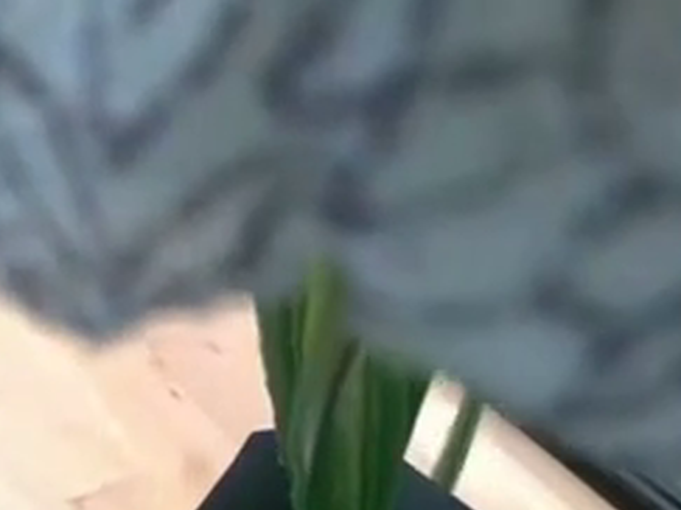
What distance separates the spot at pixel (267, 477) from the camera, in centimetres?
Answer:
~8.8 centimetres
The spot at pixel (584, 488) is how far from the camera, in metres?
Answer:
~0.494 metres
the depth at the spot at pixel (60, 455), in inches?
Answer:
~17.1 inches
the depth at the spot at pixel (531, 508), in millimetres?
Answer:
~471 millimetres
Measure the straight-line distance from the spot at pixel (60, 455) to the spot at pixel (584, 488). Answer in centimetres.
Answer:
~27.7 centimetres
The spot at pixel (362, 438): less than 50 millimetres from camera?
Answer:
no
